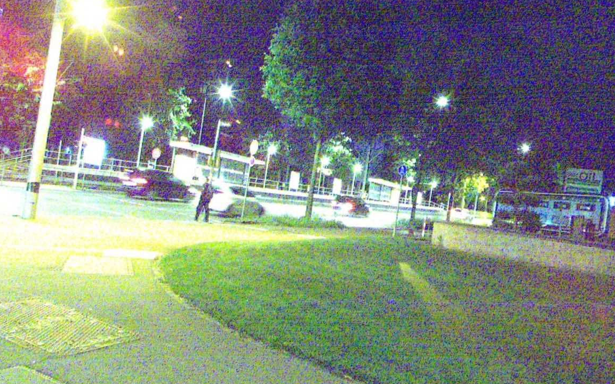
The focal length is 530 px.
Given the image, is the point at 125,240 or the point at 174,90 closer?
the point at 125,240

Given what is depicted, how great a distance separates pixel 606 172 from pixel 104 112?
58538 mm

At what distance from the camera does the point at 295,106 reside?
25347 mm

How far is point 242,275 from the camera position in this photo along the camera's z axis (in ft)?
23.7

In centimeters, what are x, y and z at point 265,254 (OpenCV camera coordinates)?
(-70, 101, 877)

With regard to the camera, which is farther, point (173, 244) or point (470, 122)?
point (470, 122)

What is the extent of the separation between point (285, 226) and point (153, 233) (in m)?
9.22

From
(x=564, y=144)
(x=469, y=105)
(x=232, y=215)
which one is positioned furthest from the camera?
(x=564, y=144)

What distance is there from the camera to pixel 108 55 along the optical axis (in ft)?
235

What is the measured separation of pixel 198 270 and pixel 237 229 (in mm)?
10207

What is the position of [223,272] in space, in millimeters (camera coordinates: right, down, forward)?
(-1183, 1100, 7395)

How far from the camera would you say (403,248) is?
26.6 feet

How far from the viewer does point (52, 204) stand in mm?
19554

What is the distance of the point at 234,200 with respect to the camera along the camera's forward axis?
982 inches

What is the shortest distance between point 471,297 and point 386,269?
1.28 meters

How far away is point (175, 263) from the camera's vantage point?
8337 millimetres

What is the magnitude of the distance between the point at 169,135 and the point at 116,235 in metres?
46.5

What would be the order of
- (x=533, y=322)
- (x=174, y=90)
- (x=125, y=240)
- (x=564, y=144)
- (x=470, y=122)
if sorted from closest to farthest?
(x=533, y=322)
(x=125, y=240)
(x=470, y=122)
(x=174, y=90)
(x=564, y=144)

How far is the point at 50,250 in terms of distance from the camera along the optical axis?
878 cm

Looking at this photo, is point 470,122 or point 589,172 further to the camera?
point 589,172

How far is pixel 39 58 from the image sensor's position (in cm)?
4431

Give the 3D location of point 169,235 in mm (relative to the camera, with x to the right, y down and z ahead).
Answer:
(-3414, 1027, 12954)

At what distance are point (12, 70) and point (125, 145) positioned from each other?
43.9ft
